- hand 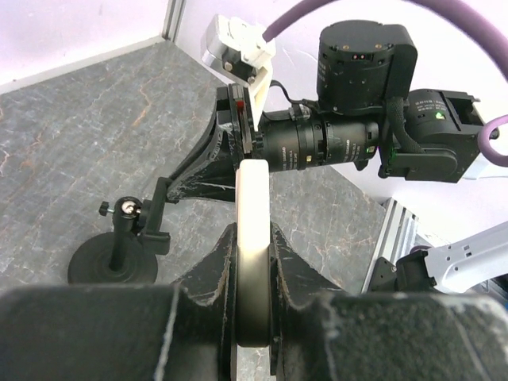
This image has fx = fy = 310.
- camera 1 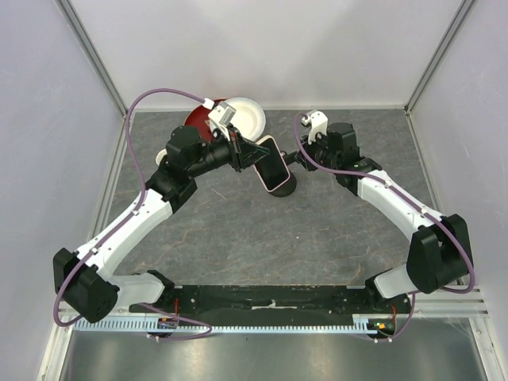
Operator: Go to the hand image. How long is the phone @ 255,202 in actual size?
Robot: About 2.7 inches
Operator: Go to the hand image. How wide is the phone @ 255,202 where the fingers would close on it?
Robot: About 0.4 inches
